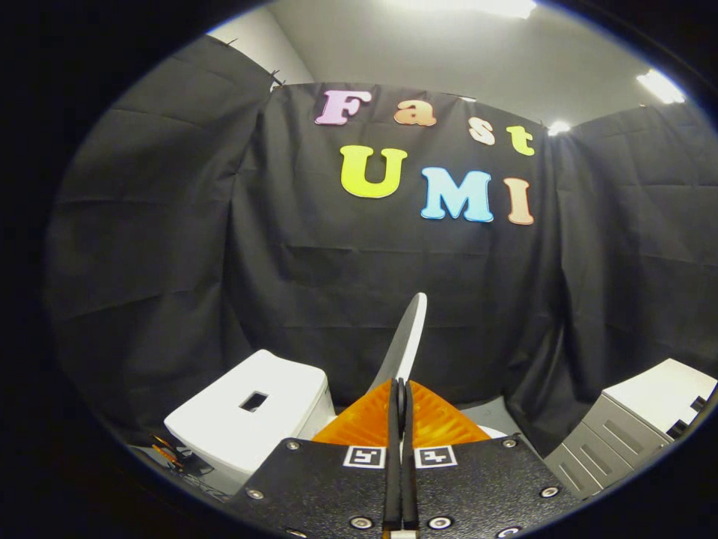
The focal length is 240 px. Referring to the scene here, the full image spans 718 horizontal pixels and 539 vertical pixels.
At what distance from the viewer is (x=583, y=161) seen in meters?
0.81

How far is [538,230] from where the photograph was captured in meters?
1.03

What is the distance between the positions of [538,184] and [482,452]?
4.918 feet

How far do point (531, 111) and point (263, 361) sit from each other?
11.246 feet

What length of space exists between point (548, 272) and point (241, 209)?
1545mm

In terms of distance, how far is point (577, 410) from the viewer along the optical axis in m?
0.59

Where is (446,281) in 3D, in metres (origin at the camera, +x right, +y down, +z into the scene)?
(0.388, 0.059, 1.048)

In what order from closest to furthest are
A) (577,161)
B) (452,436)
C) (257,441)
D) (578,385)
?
(452,436), (257,441), (578,385), (577,161)

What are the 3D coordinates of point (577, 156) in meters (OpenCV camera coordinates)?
(1.218, -0.812, 0.846)

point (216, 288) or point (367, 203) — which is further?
point (367, 203)

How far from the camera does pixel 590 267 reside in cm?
75.1

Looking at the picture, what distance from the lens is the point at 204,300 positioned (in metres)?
0.87

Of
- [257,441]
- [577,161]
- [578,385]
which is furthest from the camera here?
[577,161]

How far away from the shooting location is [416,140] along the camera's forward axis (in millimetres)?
1096

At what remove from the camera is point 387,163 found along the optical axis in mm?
1087

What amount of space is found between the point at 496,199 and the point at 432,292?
0.63 metres

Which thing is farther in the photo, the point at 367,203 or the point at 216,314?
the point at 367,203

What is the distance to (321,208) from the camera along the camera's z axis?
1.07m

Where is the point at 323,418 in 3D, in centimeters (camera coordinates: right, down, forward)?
(-8.3, 31.7, 38.0)

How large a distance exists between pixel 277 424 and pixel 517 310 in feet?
3.90

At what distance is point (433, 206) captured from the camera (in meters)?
1.06

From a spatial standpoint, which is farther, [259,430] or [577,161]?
[577,161]

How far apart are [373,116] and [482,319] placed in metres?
1.36
